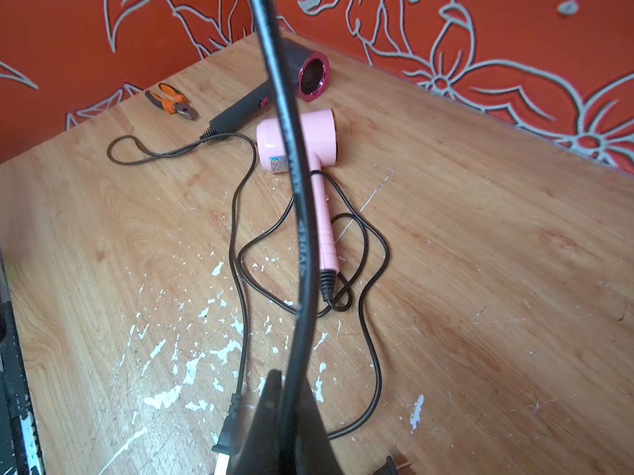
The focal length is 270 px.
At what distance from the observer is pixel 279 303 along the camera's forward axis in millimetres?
305

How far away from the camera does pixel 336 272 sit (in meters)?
0.302

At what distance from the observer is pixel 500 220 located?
1.205 ft

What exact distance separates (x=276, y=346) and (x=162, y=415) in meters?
0.128

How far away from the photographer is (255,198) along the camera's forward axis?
0.392 meters

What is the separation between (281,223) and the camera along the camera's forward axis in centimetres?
35.2

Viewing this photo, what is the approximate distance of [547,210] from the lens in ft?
1.231

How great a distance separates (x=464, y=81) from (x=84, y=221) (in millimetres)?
673

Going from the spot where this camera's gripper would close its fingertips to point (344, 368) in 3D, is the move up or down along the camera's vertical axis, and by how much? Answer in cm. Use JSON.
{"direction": "down", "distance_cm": 7.5}

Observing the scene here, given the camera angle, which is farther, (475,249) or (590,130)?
(590,130)

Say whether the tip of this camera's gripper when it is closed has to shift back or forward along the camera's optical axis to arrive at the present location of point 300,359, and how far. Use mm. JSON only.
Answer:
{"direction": "back", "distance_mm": 23}

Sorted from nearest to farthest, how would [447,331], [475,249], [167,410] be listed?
1. [167,410]
2. [447,331]
3. [475,249]

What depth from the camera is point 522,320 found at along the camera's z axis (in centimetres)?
30.4

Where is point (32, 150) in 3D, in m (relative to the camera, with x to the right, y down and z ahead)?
(-0.564, -0.160, 0.460)

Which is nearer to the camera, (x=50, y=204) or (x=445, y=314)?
(x=445, y=314)

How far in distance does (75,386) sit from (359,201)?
39.5 cm

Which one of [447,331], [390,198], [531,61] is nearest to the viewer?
[447,331]

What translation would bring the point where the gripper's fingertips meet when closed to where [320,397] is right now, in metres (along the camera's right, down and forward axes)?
(0.012, 0.096, 0.168)

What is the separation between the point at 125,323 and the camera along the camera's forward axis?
0.967ft

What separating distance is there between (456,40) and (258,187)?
40.6 cm

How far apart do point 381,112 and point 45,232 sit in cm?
58.2

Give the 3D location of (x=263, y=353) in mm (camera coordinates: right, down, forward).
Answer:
(-59, 116, 282)

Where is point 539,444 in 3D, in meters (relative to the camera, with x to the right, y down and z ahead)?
(0.185, 0.163, 0.251)

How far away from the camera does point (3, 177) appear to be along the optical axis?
0.424 metres

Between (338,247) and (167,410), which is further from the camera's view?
(338,247)

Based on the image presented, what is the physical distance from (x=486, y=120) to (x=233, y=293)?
1.554 ft

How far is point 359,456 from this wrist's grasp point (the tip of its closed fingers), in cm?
20.1
